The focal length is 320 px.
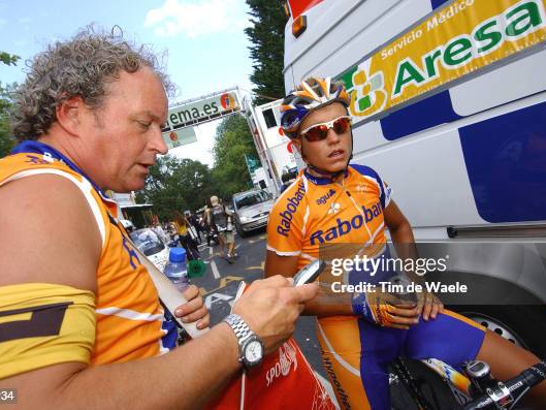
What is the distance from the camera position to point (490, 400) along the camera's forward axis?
4.73 ft

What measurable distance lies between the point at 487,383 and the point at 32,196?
193 centimetres

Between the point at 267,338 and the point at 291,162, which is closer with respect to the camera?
the point at 267,338

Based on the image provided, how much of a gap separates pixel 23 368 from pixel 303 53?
3.06m

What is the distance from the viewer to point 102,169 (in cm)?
118

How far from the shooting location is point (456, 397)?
1721 millimetres

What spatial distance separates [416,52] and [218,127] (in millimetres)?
70336

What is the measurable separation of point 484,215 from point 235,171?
60195mm

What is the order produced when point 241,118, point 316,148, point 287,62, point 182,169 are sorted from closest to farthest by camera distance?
point 316,148, point 287,62, point 241,118, point 182,169

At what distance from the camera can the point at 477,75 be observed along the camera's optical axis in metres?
1.83

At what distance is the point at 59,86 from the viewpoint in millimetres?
1141

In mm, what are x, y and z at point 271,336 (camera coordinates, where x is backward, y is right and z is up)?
(-983, -4, -397)

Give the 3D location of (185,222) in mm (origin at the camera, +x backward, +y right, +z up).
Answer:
(-11376, -3117, -618)

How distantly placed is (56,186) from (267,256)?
57.9 inches

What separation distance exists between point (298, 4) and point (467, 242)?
97.4 inches

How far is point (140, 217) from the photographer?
35.2 m

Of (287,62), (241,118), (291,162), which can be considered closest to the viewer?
(287,62)

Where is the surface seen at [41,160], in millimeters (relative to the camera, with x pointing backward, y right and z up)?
(-908, -664, 128)

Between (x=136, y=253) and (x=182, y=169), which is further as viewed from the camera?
(x=182, y=169)

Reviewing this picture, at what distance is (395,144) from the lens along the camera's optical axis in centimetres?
242

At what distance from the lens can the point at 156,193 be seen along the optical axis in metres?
69.0

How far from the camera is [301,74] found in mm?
3056
